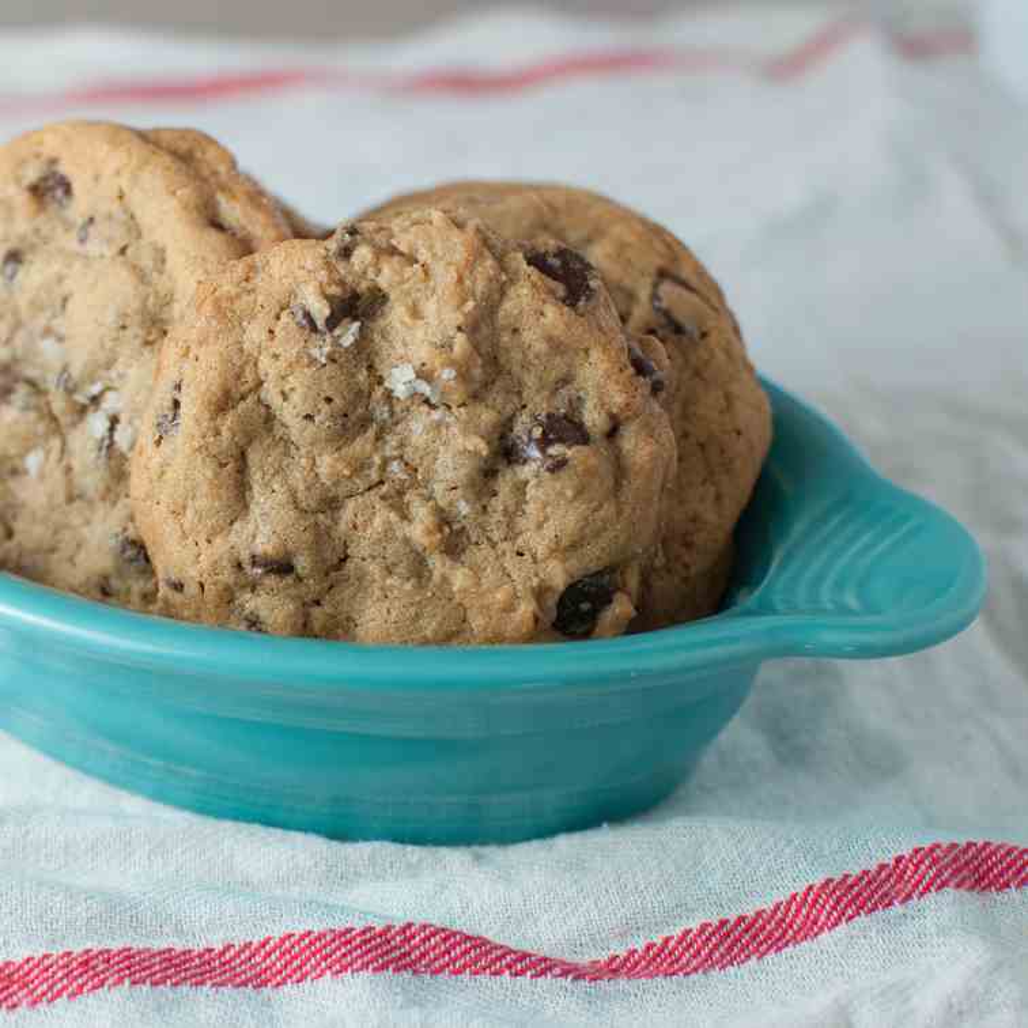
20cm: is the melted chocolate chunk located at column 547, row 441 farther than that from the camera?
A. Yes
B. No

A.

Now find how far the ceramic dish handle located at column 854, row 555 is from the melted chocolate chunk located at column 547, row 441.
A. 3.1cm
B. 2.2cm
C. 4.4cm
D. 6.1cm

D.

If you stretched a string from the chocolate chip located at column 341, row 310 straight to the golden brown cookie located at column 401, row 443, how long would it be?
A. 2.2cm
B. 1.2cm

A.

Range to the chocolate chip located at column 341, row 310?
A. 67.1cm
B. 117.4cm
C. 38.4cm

C.

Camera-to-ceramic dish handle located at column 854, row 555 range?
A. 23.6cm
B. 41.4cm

B.

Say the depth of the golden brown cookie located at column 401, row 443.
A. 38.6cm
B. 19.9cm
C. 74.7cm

A.

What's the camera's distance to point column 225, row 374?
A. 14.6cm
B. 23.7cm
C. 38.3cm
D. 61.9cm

C.

